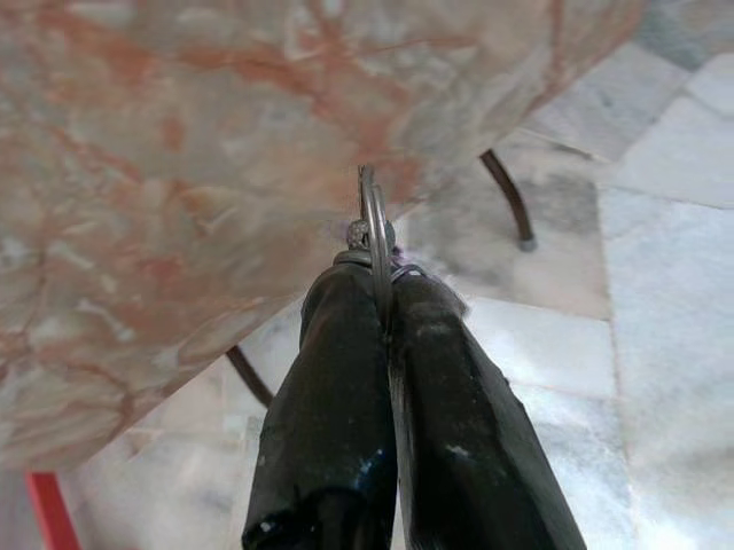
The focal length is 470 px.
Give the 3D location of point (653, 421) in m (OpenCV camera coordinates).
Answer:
(0.406, 0.208, 0.639)

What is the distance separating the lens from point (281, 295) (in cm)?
52.9

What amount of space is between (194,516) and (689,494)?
735 millimetres

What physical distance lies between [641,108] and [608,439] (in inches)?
23.11

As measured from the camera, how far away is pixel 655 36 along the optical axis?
2.818ft

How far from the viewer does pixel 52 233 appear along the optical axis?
1.041ft

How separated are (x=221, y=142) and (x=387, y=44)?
0.15 meters

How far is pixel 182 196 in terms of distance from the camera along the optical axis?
35.8cm

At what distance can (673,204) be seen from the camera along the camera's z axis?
0.76 m

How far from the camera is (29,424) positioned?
17.70 inches

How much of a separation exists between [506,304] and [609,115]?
0.41 metres

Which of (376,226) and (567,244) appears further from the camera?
(567,244)

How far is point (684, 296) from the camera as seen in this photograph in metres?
0.69

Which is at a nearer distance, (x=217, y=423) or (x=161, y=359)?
(x=161, y=359)

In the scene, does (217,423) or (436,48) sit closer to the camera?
(436,48)

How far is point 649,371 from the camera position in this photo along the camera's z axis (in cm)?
66.3

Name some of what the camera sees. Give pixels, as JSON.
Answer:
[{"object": "key ring", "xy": [374, 235]}]

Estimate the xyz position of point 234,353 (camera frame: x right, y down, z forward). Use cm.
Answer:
(-17.5, 11.1, 63.0)
